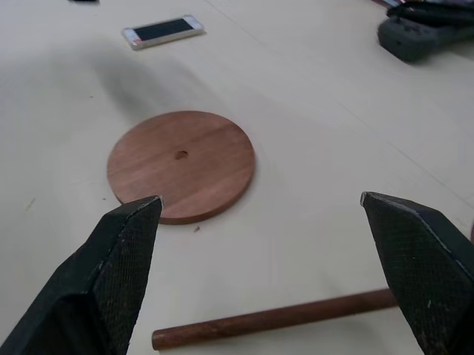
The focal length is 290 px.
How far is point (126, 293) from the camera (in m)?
0.07
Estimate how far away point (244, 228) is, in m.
0.24
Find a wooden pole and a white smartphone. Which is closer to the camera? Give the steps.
Wooden pole: pixel (221, 332), depth ≈ 17.7 cm
White smartphone: pixel (141, 37), depth ≈ 43.7 cm
Comparison: 17.7 < 43.7
Answer: wooden pole
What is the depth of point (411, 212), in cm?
7.6
